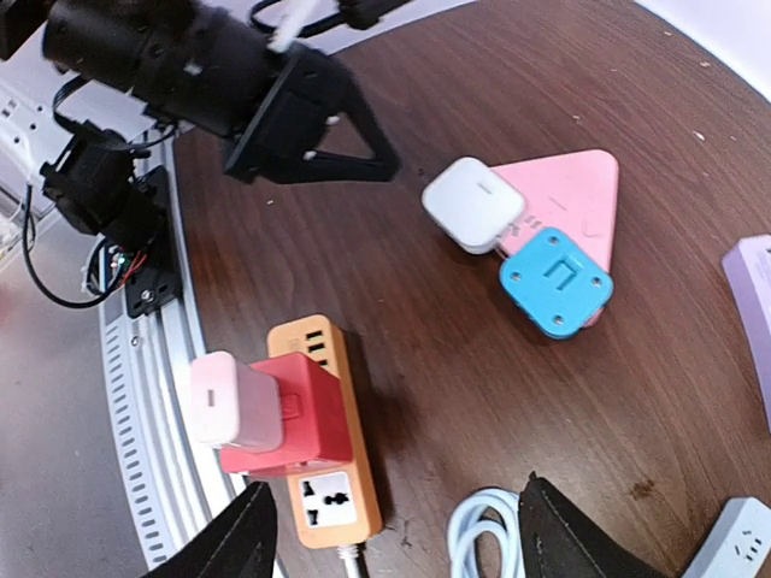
lateral correction for the blue plug	Right
the blue plug distance along gripper axis	168 mm
